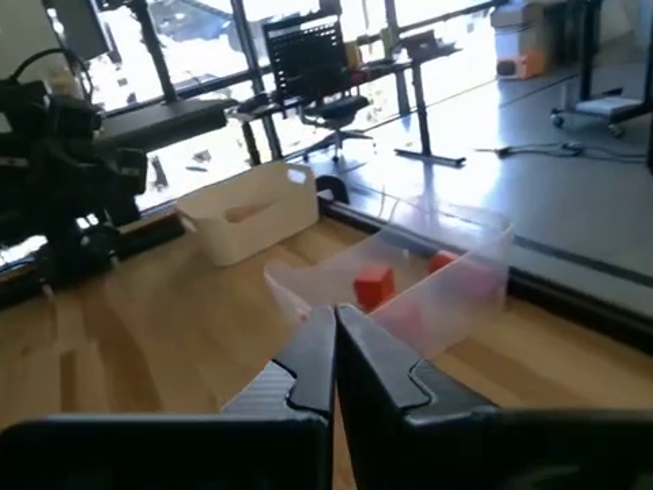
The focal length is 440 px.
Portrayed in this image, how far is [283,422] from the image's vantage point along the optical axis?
0.035 m

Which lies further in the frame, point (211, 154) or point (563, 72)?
point (563, 72)

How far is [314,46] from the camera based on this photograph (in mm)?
2843

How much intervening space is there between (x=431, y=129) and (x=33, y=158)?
4.406 metres

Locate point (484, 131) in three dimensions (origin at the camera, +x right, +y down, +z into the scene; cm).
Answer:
(144.4, -104.4, 417.7)

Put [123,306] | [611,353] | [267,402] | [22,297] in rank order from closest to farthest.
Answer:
1. [267,402]
2. [611,353]
3. [123,306]
4. [22,297]

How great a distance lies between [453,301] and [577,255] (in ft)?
6.790

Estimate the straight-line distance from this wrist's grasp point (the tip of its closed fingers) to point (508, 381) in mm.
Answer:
288

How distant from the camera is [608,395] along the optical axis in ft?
1.061

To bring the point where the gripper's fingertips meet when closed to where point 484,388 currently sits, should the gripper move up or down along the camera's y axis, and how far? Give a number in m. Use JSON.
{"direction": "down", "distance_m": 0.091}

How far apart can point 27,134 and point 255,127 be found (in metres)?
2.877

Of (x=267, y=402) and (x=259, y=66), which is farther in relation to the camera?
(x=259, y=66)

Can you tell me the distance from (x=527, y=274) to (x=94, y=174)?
0.520 metres

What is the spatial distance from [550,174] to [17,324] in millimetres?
3179

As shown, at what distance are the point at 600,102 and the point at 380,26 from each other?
1959mm

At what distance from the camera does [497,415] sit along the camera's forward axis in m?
0.038

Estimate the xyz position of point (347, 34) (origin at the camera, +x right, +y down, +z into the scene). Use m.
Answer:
(0.138, -1.443, 3.048)

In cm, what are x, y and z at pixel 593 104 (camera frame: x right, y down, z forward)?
(219.5, -116.3, 380.4)

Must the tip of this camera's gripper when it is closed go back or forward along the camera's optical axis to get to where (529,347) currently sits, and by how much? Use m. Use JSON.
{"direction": "forward", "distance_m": 0.267}

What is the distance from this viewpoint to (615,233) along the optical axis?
2254 mm

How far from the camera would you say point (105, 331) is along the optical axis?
0.527 m

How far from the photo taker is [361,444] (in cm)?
8.0

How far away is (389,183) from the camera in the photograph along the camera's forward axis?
3591 mm

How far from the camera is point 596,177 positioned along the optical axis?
288.0 centimetres

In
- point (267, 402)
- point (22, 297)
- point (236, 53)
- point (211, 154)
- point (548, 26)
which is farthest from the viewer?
point (548, 26)

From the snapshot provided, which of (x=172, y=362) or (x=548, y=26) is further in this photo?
(x=548, y=26)

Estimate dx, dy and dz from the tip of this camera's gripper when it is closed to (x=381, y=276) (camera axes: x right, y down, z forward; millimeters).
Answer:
(52, 13, 340)
